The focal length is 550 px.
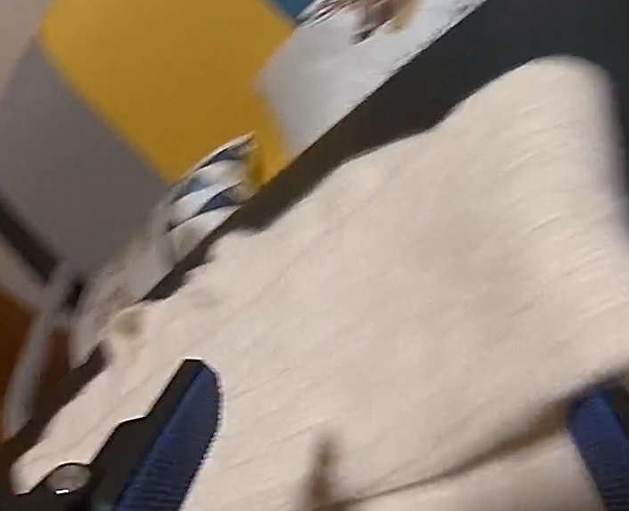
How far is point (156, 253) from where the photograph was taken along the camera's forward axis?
832 millimetres

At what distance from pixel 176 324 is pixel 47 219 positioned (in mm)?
969

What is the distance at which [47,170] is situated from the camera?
1.071 m

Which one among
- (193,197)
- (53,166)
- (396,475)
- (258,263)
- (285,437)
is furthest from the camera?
(53,166)

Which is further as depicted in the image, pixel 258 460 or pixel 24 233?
pixel 24 233

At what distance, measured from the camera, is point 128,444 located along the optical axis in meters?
0.090

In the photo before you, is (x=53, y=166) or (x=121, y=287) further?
(x=53, y=166)

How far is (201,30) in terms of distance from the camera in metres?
0.889

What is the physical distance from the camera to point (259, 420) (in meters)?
0.206

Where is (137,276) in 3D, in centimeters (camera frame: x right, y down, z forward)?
(-28.4, 3.5, 84.7)

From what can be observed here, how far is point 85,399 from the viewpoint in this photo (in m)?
0.369

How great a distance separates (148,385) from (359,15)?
0.571 metres

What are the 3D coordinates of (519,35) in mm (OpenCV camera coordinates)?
(102, -112, 247)

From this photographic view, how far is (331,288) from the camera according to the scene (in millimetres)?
211

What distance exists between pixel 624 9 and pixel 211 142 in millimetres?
867

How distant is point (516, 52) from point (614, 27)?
0.056 meters

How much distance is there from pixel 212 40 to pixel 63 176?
1.459 feet

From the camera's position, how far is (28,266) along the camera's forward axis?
128.2 centimetres

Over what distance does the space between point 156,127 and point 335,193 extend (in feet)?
2.678

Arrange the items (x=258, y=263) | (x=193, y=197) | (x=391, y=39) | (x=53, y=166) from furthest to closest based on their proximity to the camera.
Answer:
1. (x=53, y=166)
2. (x=193, y=197)
3. (x=391, y=39)
4. (x=258, y=263)

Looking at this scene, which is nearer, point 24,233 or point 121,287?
point 121,287

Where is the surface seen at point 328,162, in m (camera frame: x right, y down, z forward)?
(0.008, -0.054, 0.319)

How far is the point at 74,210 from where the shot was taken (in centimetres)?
110.3
